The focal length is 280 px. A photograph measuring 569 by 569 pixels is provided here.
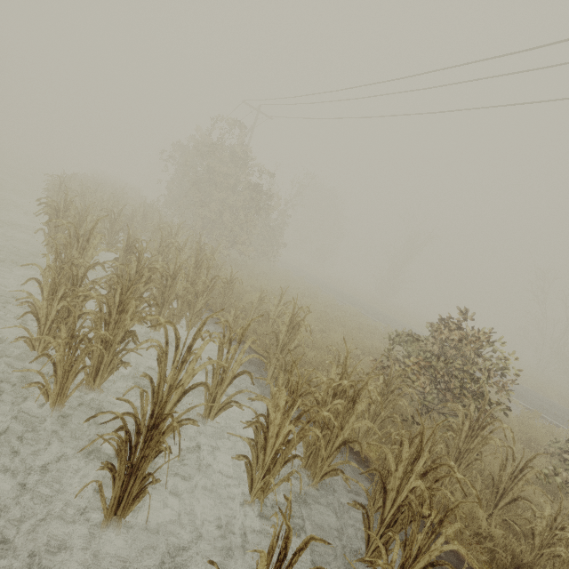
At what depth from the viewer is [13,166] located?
2266cm

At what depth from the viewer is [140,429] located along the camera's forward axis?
93.7 inches

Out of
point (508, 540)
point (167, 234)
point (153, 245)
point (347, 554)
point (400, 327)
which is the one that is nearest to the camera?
point (347, 554)

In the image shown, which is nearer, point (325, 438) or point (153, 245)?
point (325, 438)

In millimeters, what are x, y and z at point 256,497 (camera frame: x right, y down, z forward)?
(-303, 2307, 3082)

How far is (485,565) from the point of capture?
3.71 meters

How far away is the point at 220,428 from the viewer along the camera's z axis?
14.3 ft

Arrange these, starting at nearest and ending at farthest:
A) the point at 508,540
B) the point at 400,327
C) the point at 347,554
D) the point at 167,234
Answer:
the point at 347,554, the point at 508,540, the point at 167,234, the point at 400,327

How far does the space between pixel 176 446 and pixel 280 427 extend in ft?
4.98

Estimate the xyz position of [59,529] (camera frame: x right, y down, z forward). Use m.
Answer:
(-1.96, 2.14, 2.48)

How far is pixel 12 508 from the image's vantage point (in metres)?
2.49

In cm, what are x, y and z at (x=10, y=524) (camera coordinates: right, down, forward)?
(-230, 201, 239)

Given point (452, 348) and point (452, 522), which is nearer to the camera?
point (452, 522)

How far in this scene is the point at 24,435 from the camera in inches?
123

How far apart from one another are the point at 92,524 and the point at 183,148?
23.2m

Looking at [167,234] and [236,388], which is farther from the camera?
[167,234]

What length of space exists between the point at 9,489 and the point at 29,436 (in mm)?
641

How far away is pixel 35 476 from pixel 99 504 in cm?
69

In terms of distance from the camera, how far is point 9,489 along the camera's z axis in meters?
2.61

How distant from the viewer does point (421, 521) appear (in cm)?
404

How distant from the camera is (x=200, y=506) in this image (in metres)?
3.14

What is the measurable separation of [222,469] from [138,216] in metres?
12.6
